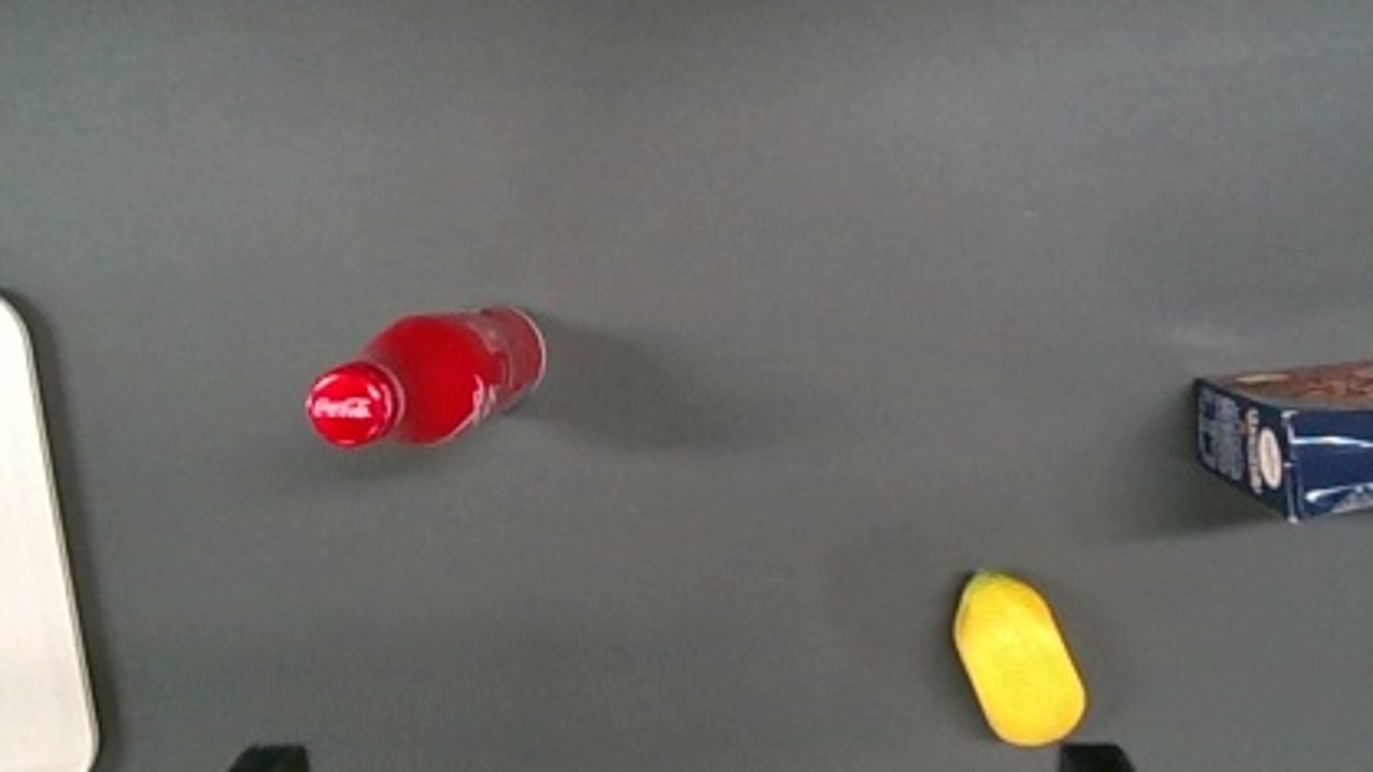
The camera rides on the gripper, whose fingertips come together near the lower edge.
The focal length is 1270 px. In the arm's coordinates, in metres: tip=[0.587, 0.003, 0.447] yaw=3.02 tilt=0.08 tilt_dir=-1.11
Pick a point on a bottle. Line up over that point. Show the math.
Bottle: pixel (441, 372)
Where the gripper would land: (779, 391)
Offset right in the picture: about -0.121 m
Offset up in the picture: about 0.021 m
Picture right, in the arm's axes = (cos(yaw), sin(yaw)) = (cos(3.02), sin(3.02)) = (-0.993, 0.121)
Picture up, in the arm's axes = (-sin(yaw), cos(yaw)) = (-0.121, -0.993)
Move = offset right * picture right + offset up * picture up = -0.121 * (-0.993, 0.121) + 0.021 * (-0.121, -0.993) = (0.118, -0.035) m
Target = tip + move = (0.587, 0.003) + (0.118, -0.035) = (0.705, -0.032) m
Length of the move = sqrt(0.118^2 + (-0.035)^2) = 0.123 m
Lined up before moving (within 0.02 m)? 0.123 >= 0.02, so no
